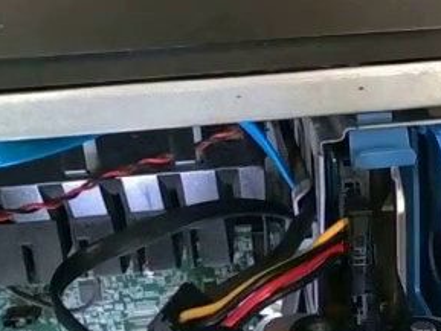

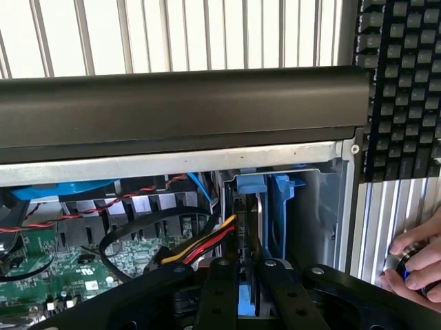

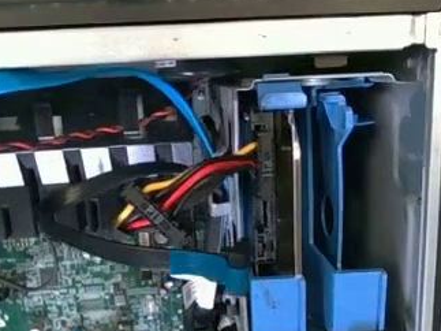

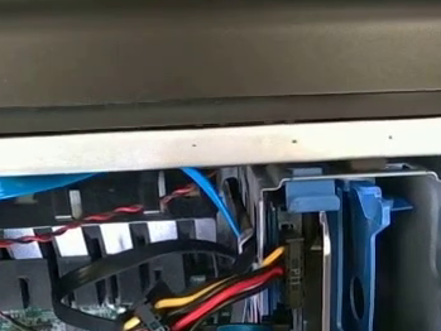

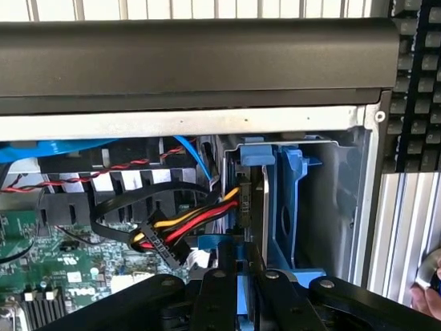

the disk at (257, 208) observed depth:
173 millimetres
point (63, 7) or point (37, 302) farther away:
point (37, 302)
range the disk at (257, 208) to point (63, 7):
254 millimetres
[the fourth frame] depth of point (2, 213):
215 millimetres
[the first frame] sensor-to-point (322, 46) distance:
133 millimetres
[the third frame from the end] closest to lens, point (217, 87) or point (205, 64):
point (205, 64)
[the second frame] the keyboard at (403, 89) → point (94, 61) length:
329 millimetres
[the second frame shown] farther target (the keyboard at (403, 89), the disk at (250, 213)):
the keyboard
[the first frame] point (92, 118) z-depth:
141 millimetres
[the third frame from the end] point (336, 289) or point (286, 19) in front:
point (286, 19)
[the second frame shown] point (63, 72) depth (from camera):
277 millimetres
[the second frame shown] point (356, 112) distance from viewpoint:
139 millimetres
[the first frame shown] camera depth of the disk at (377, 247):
170 millimetres
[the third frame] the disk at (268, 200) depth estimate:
201 millimetres
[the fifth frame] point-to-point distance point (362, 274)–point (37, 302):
319 millimetres
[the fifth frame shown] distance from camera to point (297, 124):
143 millimetres
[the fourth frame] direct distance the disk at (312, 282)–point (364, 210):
35 millimetres
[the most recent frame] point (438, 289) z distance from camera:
365 millimetres
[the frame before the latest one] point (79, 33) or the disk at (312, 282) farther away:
the disk at (312, 282)
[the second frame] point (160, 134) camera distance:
129 millimetres
